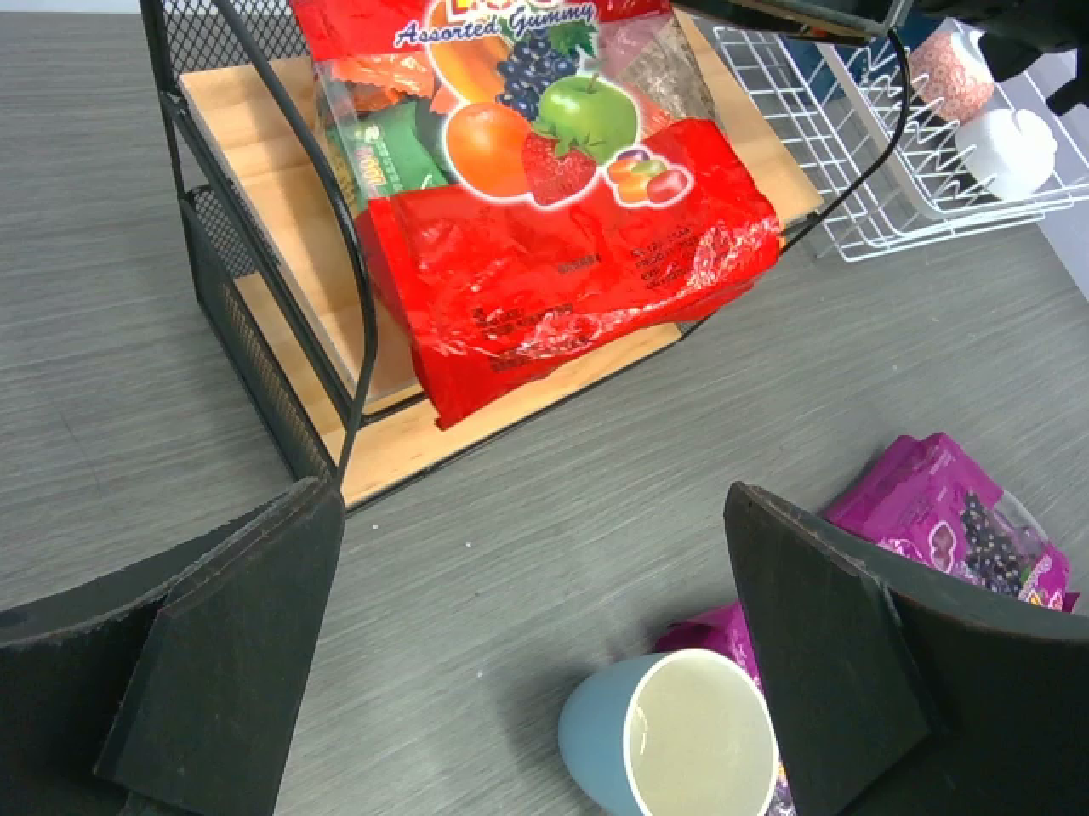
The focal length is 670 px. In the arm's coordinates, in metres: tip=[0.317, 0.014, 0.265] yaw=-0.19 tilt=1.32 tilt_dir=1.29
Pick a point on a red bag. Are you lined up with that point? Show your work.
Red bag: pixel (538, 233)
Spot straight below the gripper: (380, 622)
Error right in the image ≈ 0.012 m
Error up in the image ≈ 0.097 m
Image right, in the arm's axes = (cos(yaw), sin(yaw)) = (cos(-0.19), sin(-0.19)) = (0.982, -0.189)
Image up, in the arm's axes = (-sin(yaw), cos(yaw)) = (0.189, 0.982)
Move = error right × image right + error up × image up = 0.012 × (0.982, -0.189) + 0.097 × (0.189, 0.982) = (0.030, 0.093) m
New position = tip + move = (0.317, 0.014) + (0.030, 0.093) = (0.347, 0.107) m
Length of the move = √(0.030² + 0.093²) = 0.098 m
Lined up (within 0.02 m)? 0.098 ≥ 0.02, so no
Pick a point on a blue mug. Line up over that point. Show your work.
Blue mug: pixel (667, 735)
Spot straight below the gripper: (380, 622)
Error right in the image ≈ 0.154 m
Error up in the image ≈ -0.058 m
Image right, in the arm's axes = (cos(yaw), sin(yaw)) = (cos(-0.19), sin(-0.19)) = (0.982, -0.189)
Image up, in the arm's axes = (-sin(yaw), cos(yaw)) = (0.189, 0.982)
Move = error right × image right + error up × image up = 0.154 × (0.982, -0.189) + (-0.058) × (0.189, 0.982) = (0.140, -0.086) m
New position = tip + move = (0.317, 0.014) + (0.140, -0.086) = (0.457, -0.072) m
Length of the move = √(0.140² + (-0.086)²) = 0.164 m
Lined up already (within 0.02 m)? 0.164 ≥ 0.02, so no
